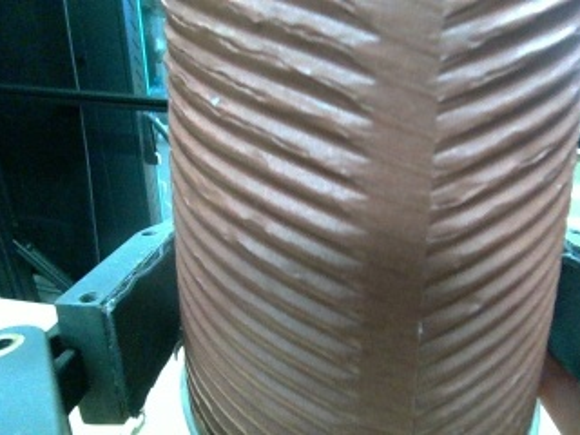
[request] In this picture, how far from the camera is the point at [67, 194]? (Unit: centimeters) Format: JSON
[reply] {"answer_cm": 133.3}
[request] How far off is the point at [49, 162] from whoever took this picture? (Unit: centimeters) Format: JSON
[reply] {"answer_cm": 128.5}
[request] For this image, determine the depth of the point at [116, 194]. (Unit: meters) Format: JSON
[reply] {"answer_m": 1.406}
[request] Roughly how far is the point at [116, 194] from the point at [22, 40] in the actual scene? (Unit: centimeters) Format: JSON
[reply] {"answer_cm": 50.7}
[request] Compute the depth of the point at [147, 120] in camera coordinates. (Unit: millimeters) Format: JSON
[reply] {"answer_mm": 1426}
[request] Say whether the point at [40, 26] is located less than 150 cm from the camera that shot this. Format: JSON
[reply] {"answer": true}
